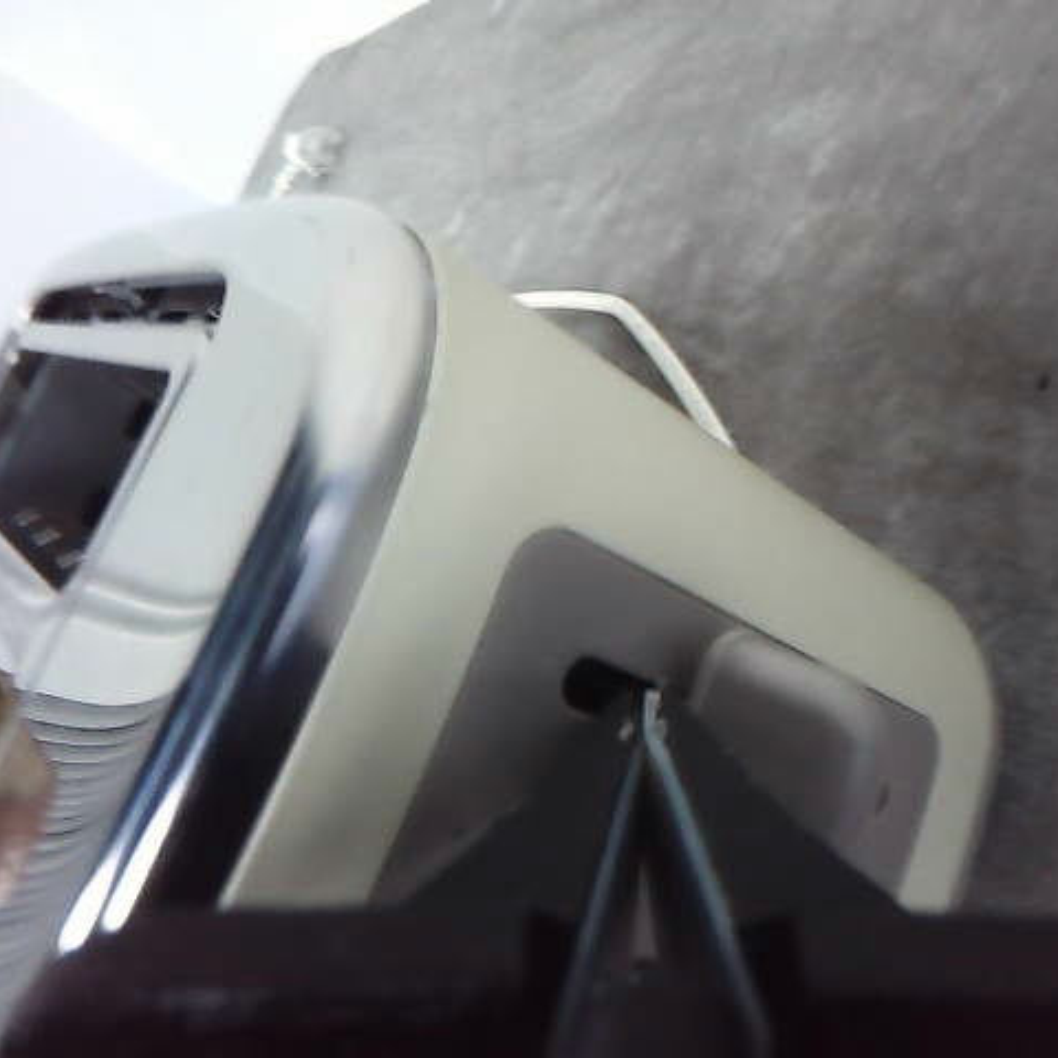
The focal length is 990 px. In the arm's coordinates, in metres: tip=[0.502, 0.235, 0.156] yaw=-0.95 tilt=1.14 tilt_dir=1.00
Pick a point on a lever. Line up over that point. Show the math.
Lever: pixel (583, 686)
Where the gripper would land: (1048, 969)
Error right in the picture ~ -0.008 m
Error up in the picture ~ 0.012 m
Picture right, in the arm's axes = (cos(yaw), sin(yaw)) = (cos(-0.95), sin(-0.95)) = (0.582, -0.813)
Picture up, in the arm's axes = (-sin(yaw), cos(yaw)) = (0.813, 0.582)
Move = error right * picture right + error up * picture up = -0.008 * (0.582, -0.813) + 0.012 * (0.813, 0.582) = (0.005, 0.013) m
New position = tip + move = (0.502, 0.235) + (0.005, 0.013) = (0.507, 0.248) m
Length of the move = sqrt(0.005**2 + 0.013**2) = 0.014 m
Lined up already (within 0.02 m)? 0.014 < 0.02, so yes
